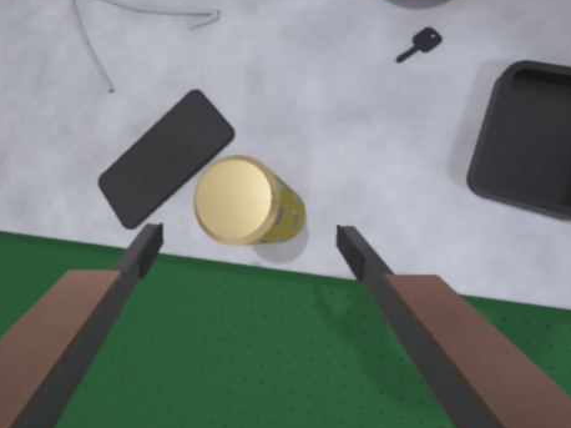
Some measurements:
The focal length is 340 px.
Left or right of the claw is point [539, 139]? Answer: right
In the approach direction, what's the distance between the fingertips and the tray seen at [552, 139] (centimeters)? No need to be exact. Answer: ~13cm
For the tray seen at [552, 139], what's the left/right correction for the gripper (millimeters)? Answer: right by 236mm
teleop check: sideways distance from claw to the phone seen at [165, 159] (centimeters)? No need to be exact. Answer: left by 9cm
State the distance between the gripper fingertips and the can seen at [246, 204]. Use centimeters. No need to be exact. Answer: ~4cm
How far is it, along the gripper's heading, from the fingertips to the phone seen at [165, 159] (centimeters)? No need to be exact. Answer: ~21cm
